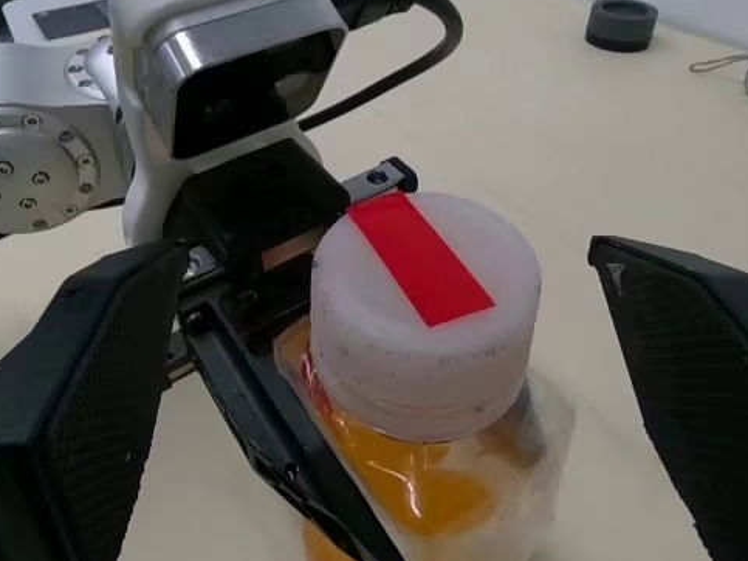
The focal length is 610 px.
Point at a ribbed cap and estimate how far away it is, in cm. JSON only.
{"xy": [422, 375], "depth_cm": 9.3}
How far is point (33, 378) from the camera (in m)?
0.063
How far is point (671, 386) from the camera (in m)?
0.081
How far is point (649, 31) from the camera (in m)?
0.575
